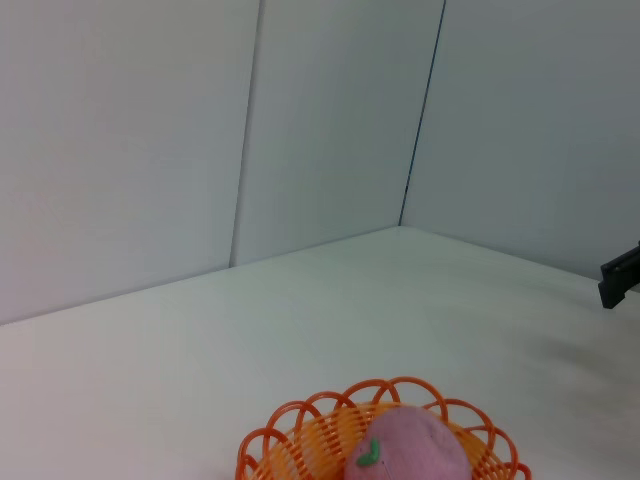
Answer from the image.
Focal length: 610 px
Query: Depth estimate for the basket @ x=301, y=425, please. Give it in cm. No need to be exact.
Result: 33 centimeters
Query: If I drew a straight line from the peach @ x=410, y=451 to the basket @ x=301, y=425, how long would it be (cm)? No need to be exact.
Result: 6 centimeters
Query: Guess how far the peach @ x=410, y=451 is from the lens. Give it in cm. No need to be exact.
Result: 30 centimeters
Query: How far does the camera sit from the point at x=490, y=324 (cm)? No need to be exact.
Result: 62 centimeters
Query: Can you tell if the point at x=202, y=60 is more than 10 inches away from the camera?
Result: Yes
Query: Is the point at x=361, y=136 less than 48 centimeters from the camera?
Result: No
